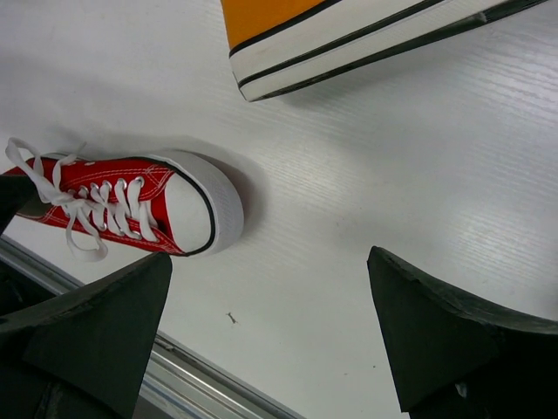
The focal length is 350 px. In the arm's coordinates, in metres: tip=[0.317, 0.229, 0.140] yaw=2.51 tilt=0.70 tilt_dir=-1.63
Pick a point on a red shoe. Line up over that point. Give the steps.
Red shoe: pixel (163, 201)
Spot straight below the gripper: (338, 196)
Gap right in the image ≈ -0.120 m
Gap up in the image ≈ -0.004 m
Image right, in the arm's axes = (cos(yaw), sin(yaw)) = (cos(2.51), sin(2.51)) = (-0.807, 0.590)
Image up, in the arm's axes = (-sin(yaw), cos(yaw)) = (-0.590, -0.807)
Move = gap right * image right + gap up * image up = -0.120 * (-0.807, 0.590) + (-0.004) * (-0.590, -0.807) = (0.099, -0.068) m
Target = tip + move = (0.317, 0.229) + (0.099, -0.068) = (0.416, 0.161) m
Distance to move = sqrt(0.099^2 + (-0.068)^2) = 0.120 m
Lined up before moving (within 0.02 m)? 0.120 >= 0.02, so no
